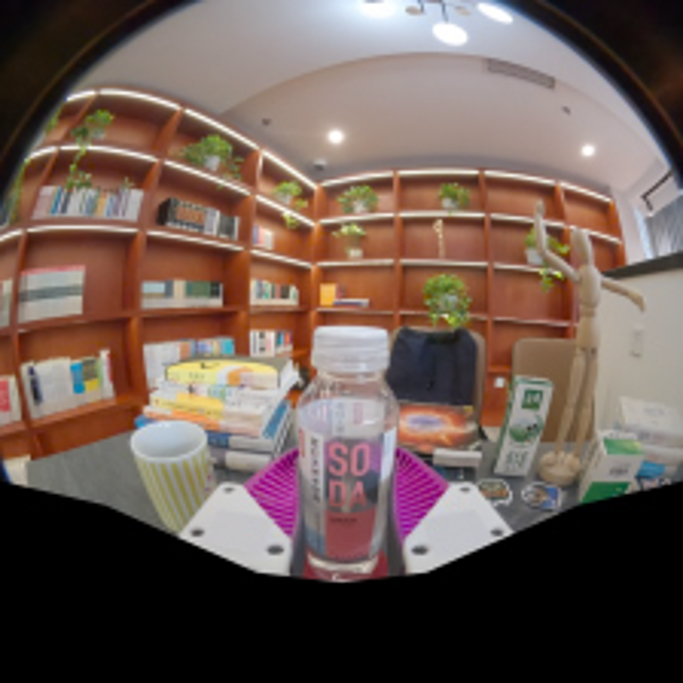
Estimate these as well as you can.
the depth at the surface at (449, 419), in m?
0.37 m
What distance separates the surface at (361, 160) from the camera, in m?
2.11 m
Need depth of the surface at (492, 163) from the camera. I need it in m.
1.72 m
